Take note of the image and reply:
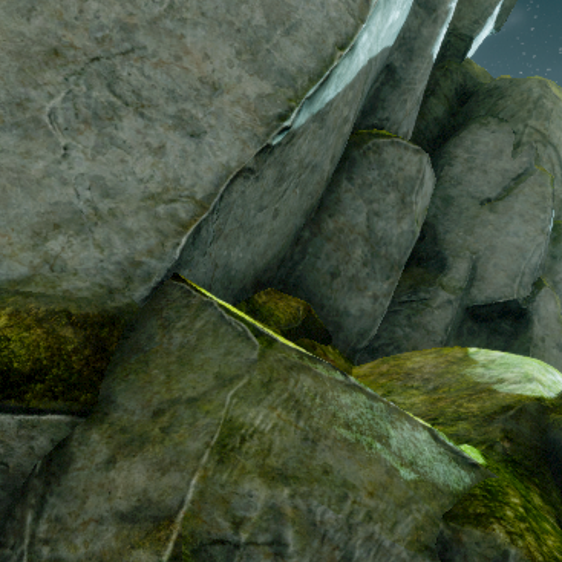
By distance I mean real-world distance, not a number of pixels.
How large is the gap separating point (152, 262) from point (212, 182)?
918 millimetres

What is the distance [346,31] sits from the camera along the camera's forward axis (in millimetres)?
5372

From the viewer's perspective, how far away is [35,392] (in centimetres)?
314

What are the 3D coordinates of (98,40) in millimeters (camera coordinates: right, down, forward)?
(-1497, -1966, 4637)

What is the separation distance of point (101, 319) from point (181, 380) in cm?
109

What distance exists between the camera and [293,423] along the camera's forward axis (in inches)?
116

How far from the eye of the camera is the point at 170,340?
3.65 metres

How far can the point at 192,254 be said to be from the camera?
4.57m

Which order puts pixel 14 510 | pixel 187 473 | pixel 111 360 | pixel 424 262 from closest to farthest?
pixel 187 473 → pixel 14 510 → pixel 111 360 → pixel 424 262

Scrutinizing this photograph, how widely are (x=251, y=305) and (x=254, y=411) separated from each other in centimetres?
307

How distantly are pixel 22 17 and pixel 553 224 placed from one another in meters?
9.51

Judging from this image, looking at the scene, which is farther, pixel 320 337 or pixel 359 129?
pixel 359 129

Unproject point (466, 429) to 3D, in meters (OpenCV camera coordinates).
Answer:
(1.71, 1.37, 4.23)

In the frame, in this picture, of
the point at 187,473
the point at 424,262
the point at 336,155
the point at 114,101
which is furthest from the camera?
the point at 424,262

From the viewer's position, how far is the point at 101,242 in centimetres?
422

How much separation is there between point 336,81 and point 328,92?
0.15 meters

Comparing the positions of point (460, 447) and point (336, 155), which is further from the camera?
point (336, 155)

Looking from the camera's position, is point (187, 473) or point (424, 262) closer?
point (187, 473)

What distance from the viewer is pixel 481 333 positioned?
29.3ft

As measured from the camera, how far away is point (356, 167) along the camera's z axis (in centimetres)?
731

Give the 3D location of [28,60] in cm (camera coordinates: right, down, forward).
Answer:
(-198, -170, 442)

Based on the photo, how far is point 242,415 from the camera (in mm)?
2891

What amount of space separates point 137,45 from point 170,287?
2.11 meters
